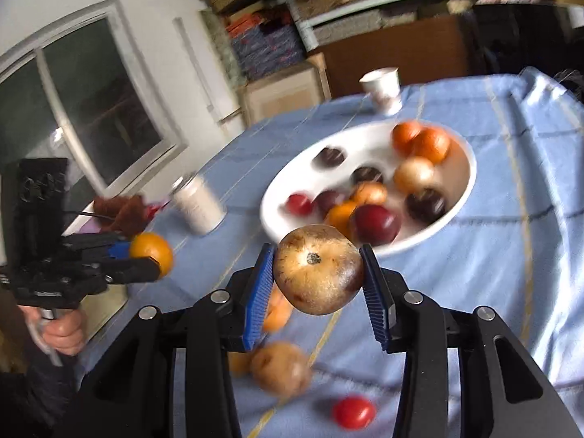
Can you estimate how wide the round brown fruit actually is?
A: 0.043 metres
B: 0.073 metres
C: 0.025 metres
-> A: 0.043 metres
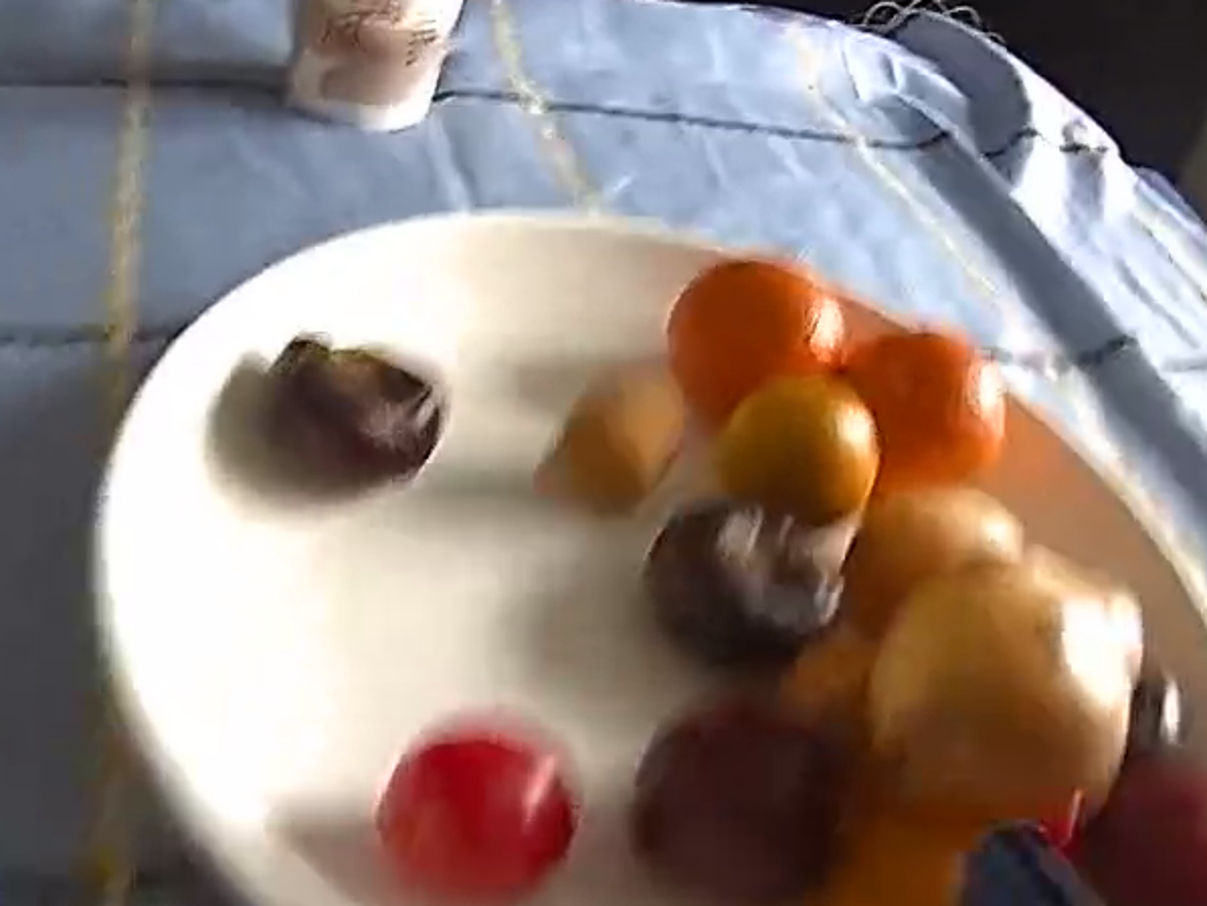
Can you estimate how wide the dark plum actually is?
A: 0.053 metres
B: 0.035 metres
-> B: 0.035 metres
